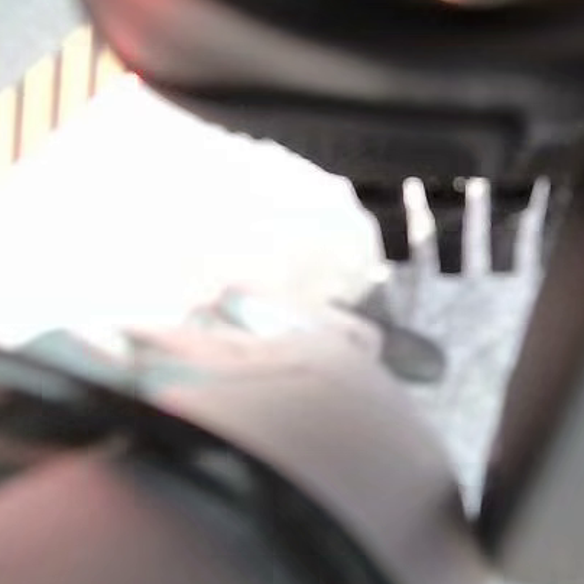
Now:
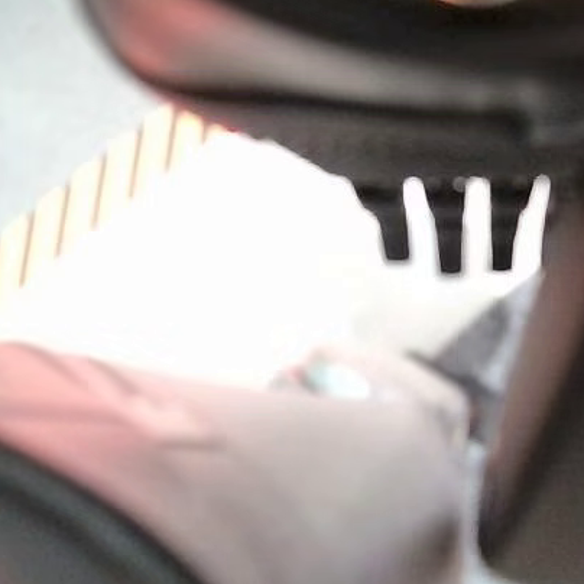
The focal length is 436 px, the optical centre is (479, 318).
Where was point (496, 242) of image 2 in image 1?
on the gripper
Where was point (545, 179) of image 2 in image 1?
on the gripper
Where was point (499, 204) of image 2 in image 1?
on the gripper
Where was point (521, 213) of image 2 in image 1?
on the gripper
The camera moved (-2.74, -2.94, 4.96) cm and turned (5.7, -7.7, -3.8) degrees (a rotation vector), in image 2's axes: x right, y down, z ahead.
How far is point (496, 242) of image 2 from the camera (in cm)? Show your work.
Same point in image 1: it moves with the camera, so can't triangulate
Depth by eye ~ 20.5 cm
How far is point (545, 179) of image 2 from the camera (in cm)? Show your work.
Same point in image 1: it moves with the camera, so can't triangulate
Depth by eye ~ 6.5 cm
